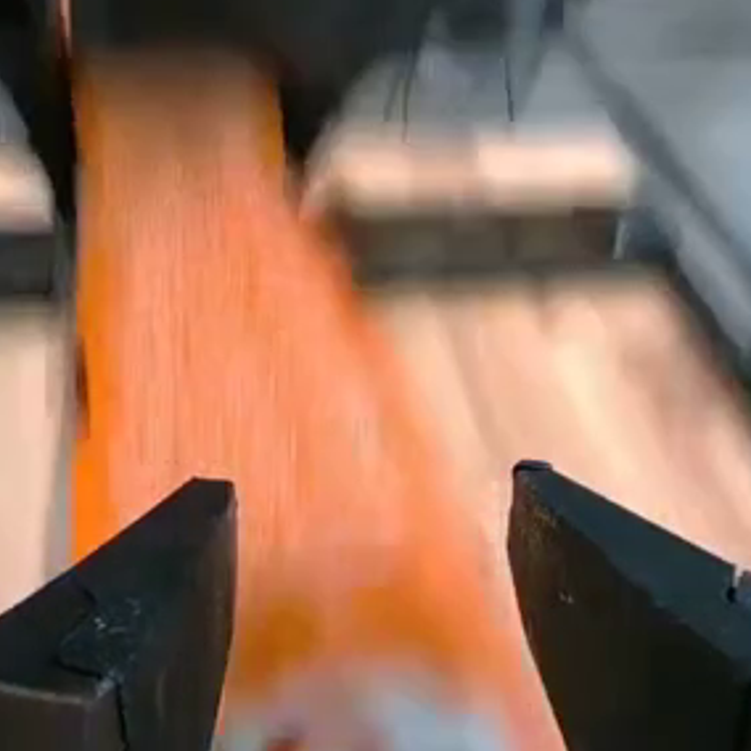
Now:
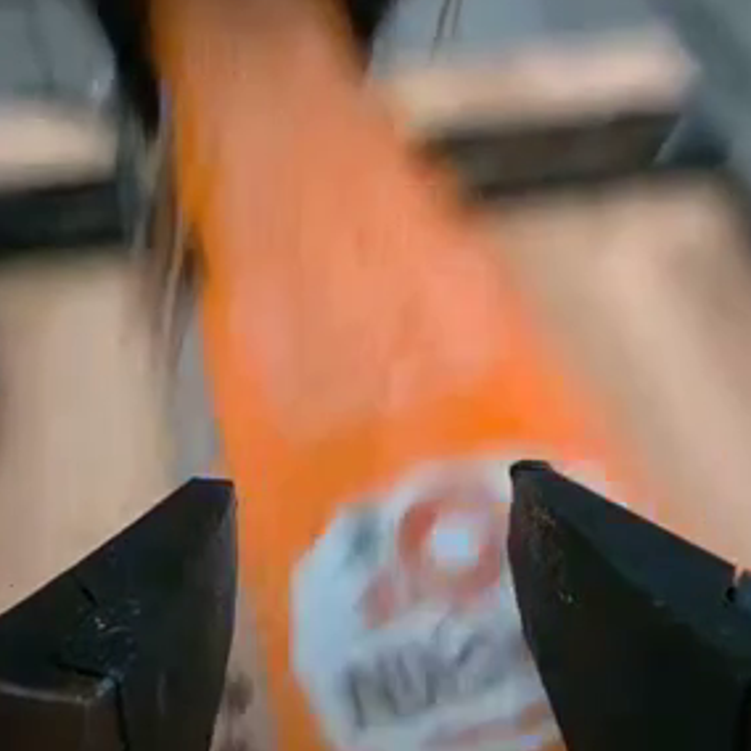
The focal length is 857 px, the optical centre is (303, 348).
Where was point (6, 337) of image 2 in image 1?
out of view
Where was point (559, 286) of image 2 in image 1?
[505, 374]
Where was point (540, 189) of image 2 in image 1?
[490, 273]
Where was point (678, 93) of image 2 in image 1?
[626, 189]
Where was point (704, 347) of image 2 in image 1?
[648, 447]
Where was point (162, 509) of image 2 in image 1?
on the gripper
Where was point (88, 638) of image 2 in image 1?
on the gripper
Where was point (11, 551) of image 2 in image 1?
out of view
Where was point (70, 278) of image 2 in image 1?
out of view
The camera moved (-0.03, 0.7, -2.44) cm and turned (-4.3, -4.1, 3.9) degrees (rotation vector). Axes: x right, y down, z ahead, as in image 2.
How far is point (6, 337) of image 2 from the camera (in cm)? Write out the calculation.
Match in image 1: out of view, so can't triangulate
Estimated depth ≈ 53.2 cm
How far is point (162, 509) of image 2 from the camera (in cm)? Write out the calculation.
Match in image 1: it moves with the camera, so can't triangulate
Estimated depth ≈ 9.0 cm
